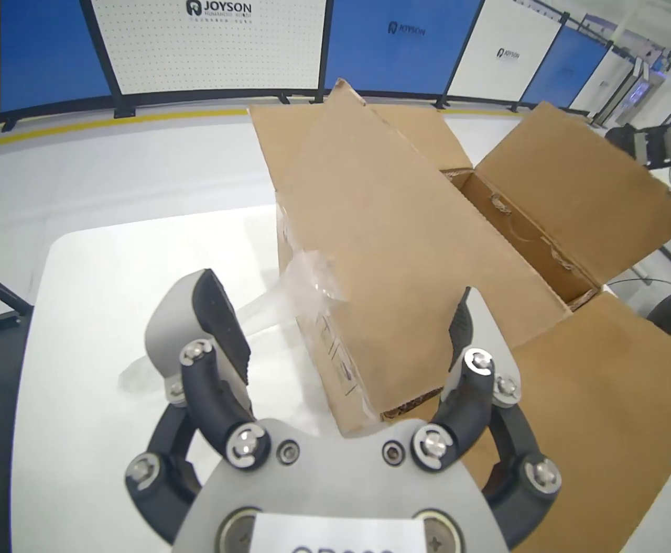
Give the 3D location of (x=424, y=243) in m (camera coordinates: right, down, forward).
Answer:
(0.047, -0.019, 0.142)

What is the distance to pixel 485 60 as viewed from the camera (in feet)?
8.041

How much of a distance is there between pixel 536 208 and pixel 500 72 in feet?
11.532

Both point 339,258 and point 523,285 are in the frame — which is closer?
point 523,285

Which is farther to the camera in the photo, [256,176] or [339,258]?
[256,176]

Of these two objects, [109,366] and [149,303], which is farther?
[149,303]

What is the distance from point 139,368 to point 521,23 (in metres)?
3.872

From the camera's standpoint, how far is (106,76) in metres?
1.456

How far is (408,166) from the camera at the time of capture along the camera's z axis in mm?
152

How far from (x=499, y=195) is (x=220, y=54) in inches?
88.14

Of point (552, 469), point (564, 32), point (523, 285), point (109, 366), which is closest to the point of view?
point (552, 469)

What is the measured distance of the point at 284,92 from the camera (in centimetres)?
205.5

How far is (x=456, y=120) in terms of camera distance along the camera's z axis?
2.594 m

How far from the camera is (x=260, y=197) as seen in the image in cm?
141.7

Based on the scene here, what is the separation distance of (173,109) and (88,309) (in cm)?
215.3

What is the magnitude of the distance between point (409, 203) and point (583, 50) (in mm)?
4763

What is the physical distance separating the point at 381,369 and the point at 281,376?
0.635ft

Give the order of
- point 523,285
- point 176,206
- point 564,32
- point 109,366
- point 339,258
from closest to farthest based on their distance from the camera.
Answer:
1. point 523,285
2. point 339,258
3. point 109,366
4. point 176,206
5. point 564,32

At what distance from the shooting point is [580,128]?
29.9cm

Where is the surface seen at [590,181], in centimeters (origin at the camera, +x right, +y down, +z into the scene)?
(30.8, -12.0, 28.8)

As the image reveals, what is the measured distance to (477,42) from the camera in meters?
2.263

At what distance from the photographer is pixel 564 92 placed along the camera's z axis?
10.296 feet

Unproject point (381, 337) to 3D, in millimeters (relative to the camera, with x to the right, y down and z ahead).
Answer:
(26, 39, 164)
